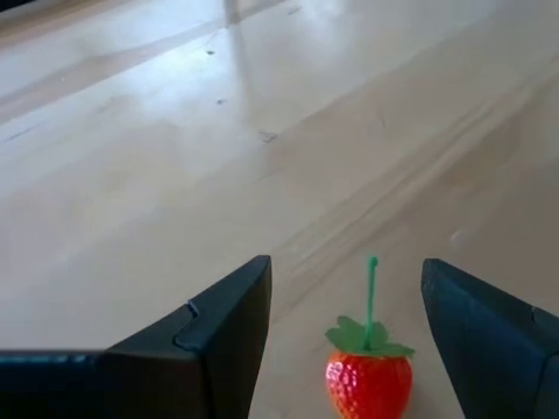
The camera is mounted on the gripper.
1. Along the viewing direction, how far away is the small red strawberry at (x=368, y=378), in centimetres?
10.5 centimetres
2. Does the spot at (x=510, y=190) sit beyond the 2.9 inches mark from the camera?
yes
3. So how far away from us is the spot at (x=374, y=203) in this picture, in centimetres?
15.8 centimetres
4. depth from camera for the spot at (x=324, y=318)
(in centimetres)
13.4 centimetres
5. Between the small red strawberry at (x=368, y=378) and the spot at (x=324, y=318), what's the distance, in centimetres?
3.1 centimetres
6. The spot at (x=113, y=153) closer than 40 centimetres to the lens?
yes
